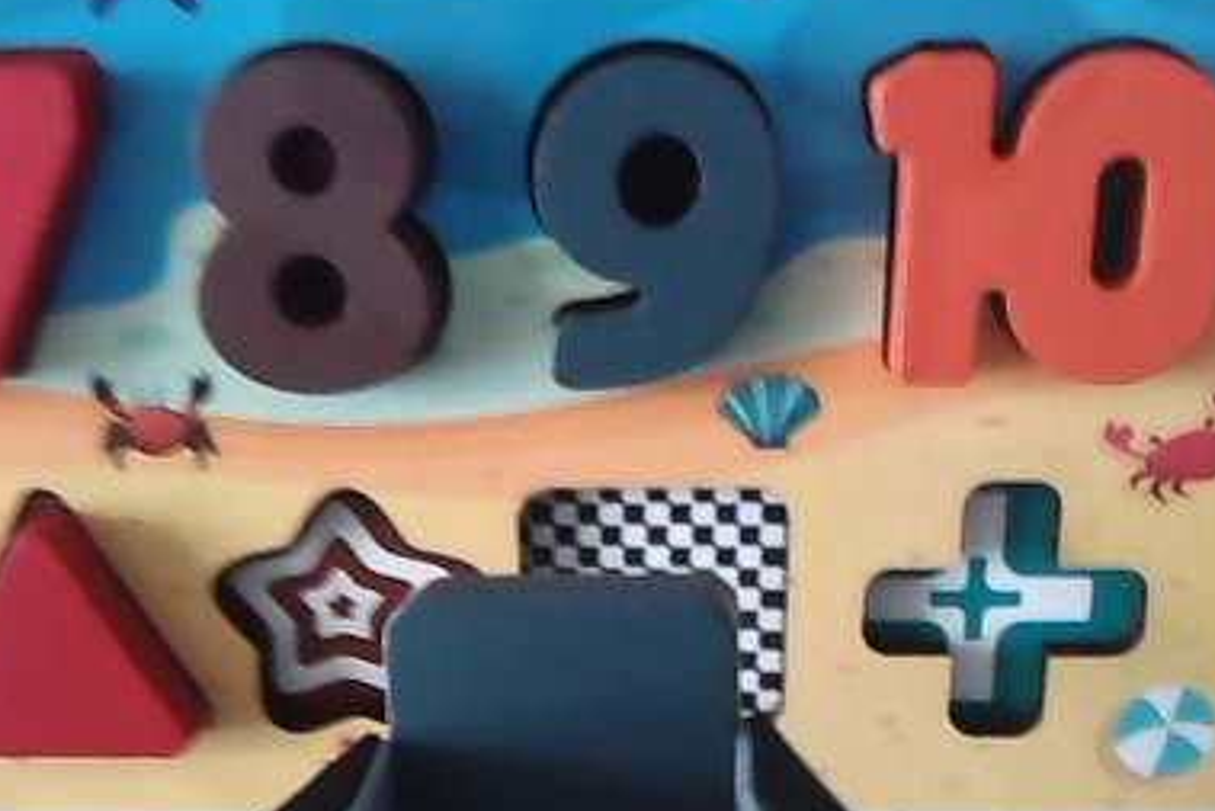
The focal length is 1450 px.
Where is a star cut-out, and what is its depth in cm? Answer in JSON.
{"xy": [315, 597], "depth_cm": 20.0}
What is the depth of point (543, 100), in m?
0.174
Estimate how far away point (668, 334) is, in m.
0.176
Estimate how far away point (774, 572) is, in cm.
19.4
